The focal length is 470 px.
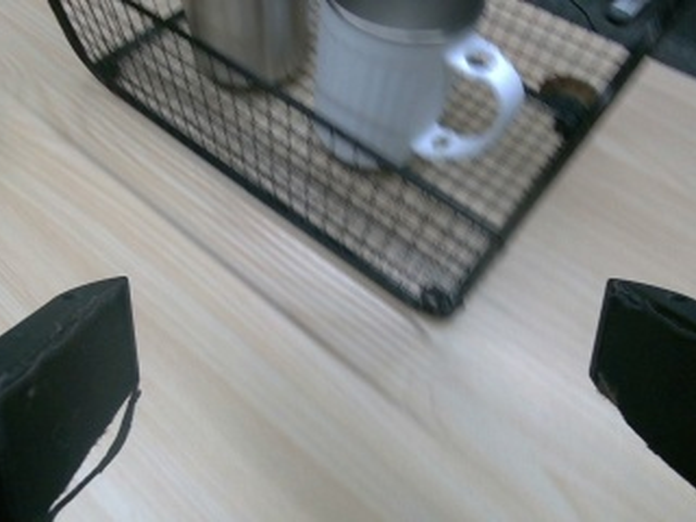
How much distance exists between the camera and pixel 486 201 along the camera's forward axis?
12.55 inches

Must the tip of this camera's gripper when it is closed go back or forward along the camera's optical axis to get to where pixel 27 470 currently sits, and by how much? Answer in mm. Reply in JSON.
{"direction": "back", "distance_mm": 56}

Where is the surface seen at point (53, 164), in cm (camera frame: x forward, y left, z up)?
(31.1, 20.2, 6.6)

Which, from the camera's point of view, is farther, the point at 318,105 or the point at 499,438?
the point at 318,105

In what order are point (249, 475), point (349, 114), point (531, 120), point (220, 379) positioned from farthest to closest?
point (531, 120) → point (349, 114) → point (220, 379) → point (249, 475)

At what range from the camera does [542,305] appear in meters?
0.287

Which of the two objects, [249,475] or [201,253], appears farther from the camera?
[201,253]

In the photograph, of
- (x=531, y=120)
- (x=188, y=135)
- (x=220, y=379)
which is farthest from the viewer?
(x=531, y=120)

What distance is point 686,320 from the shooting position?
0.236 ft

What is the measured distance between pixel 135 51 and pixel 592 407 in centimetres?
40.2

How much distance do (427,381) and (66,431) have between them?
0.217 m

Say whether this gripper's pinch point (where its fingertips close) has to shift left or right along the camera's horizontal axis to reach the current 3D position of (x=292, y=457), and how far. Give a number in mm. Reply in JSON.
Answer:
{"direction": "left", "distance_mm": 30}

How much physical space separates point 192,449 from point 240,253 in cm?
11.5

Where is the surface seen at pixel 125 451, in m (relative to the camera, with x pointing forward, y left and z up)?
(0.231, 0.112, -0.096)

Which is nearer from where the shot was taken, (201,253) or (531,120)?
(201,253)

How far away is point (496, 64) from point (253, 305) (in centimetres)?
18.3

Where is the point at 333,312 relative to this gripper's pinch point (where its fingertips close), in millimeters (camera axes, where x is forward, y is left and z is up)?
(162, 11, -23)

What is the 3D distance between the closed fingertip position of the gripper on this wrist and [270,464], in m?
0.160

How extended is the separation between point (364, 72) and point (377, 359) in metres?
0.155

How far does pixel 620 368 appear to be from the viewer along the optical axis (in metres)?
0.084

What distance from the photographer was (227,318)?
0.880 feet

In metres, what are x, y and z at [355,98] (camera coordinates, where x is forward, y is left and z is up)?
(0.264, -0.004, 0.090)

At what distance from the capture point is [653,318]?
0.076 metres

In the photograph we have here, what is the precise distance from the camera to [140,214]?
0.976 ft

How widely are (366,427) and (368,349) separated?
0.138 feet

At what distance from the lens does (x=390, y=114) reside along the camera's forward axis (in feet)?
0.874

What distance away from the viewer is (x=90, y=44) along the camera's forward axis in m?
0.367
